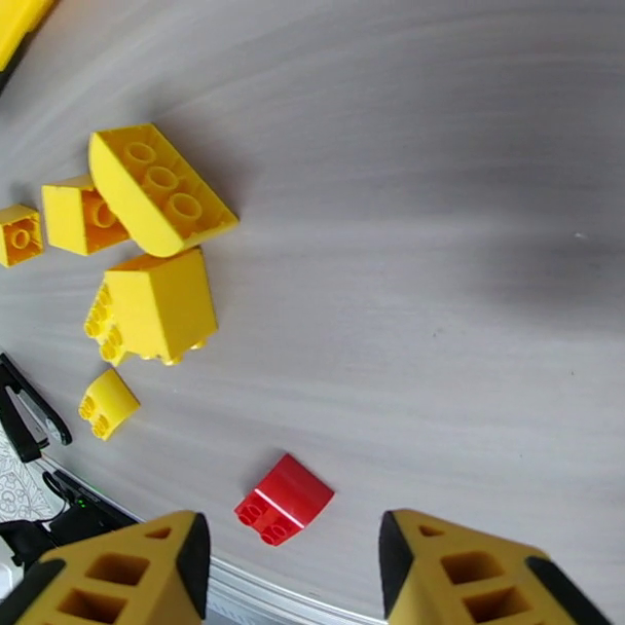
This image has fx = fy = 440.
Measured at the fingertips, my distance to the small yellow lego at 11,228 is 268mm.
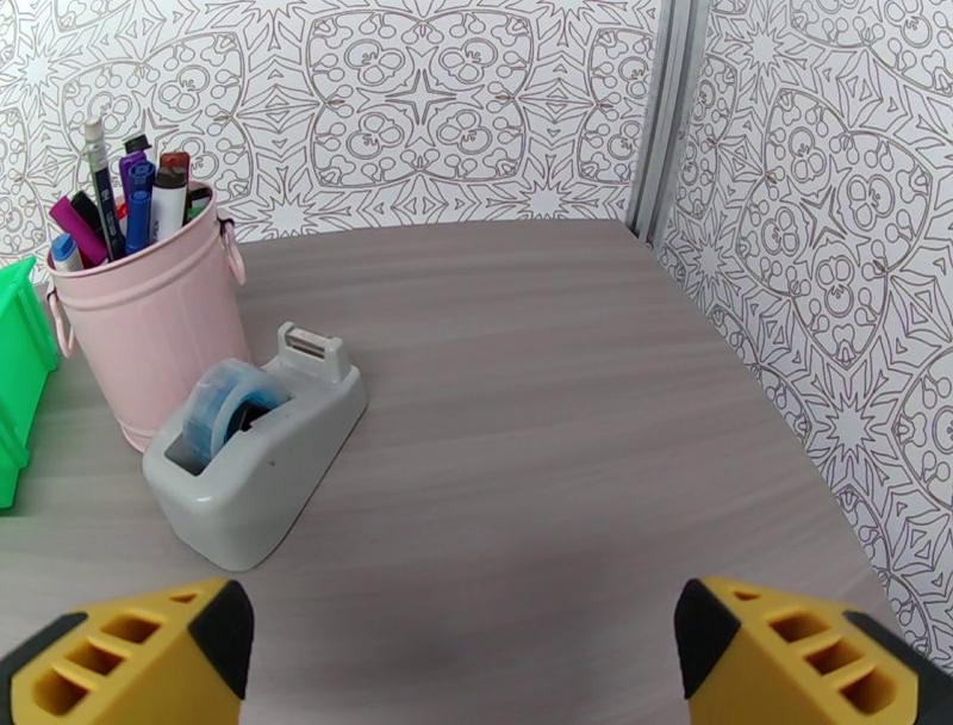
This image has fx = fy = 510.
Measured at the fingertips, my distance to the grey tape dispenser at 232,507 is 120mm.
